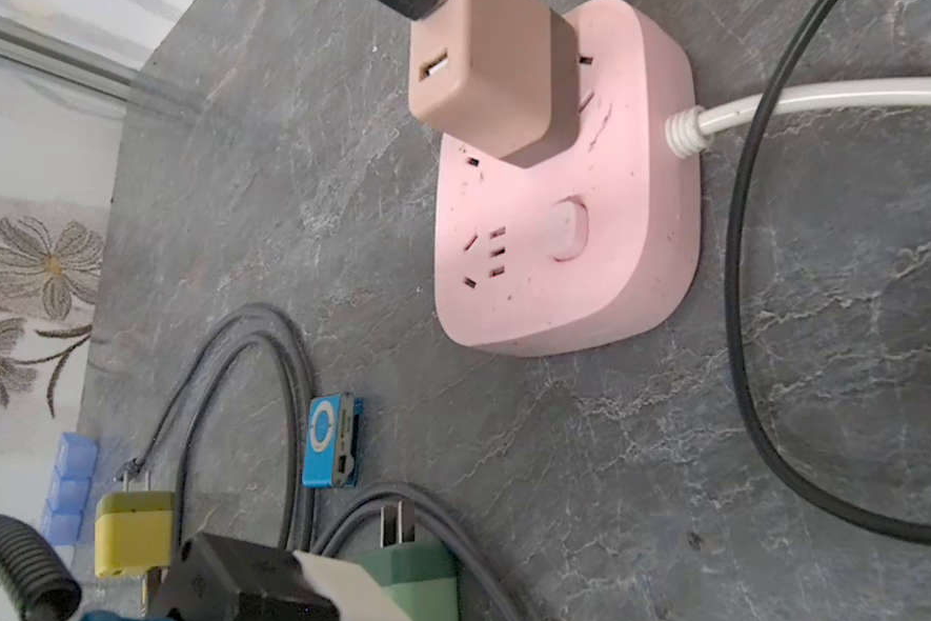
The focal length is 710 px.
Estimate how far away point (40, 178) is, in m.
0.758
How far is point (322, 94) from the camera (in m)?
0.424
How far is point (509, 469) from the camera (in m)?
0.256
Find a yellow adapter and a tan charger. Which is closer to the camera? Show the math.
Yellow adapter: pixel (135, 529), depth ≈ 45.1 cm
Tan charger: pixel (489, 66), depth ≈ 19.1 cm
Depths: 19.1 < 45.1
Closer to the camera: tan charger
